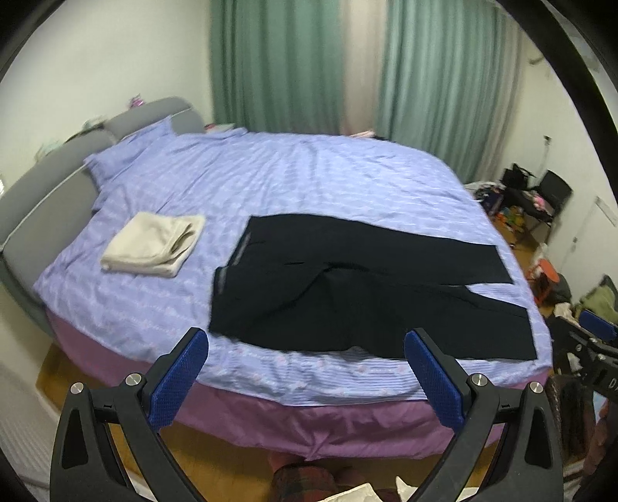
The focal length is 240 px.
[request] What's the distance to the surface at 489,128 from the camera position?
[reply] 176.4cm
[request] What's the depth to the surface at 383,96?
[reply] 184.8cm
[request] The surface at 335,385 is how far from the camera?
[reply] 41.5cm
